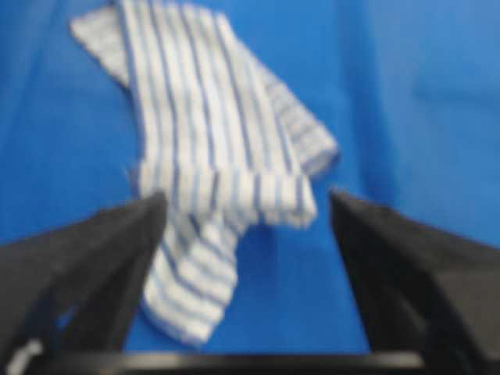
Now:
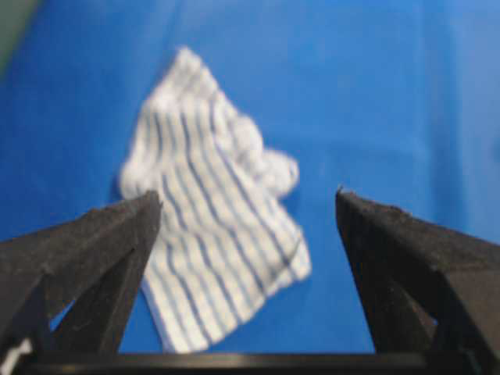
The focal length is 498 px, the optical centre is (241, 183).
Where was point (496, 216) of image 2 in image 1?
[421, 146]
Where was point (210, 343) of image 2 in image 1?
hidden
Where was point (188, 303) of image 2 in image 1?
hidden
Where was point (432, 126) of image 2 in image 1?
[347, 69]
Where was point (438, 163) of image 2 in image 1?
[357, 102]
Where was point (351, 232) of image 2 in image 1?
on the gripper
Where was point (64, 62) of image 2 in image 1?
out of view
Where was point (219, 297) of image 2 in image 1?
hidden
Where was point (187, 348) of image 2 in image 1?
hidden
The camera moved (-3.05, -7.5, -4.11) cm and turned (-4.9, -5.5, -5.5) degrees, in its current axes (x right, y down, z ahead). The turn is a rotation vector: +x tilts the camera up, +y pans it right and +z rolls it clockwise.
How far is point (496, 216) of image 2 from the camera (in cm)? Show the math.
Match in image 1: (421, 146)
Lens distortion: small
Corrected for the turn = (421, 146) rotated by (4.9, 5.5, 5.5) degrees = (484, 121)
Parallax in y = 121 - 216 = -95 px
Pixels from centre = 121 - 183 = -62 px
Depth = (focal length * move down - pixels from centre * move ahead) / parallax = (498 * (-7.5) - (-62) * (-4.11)) / (-95) = (-3735 - 254.82) / (-95) = -3989.82 / (-95) = 42.0 cm
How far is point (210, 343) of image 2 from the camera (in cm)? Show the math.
Match in image 1: hidden, so can't triangulate
Depth ≈ 37.1 cm
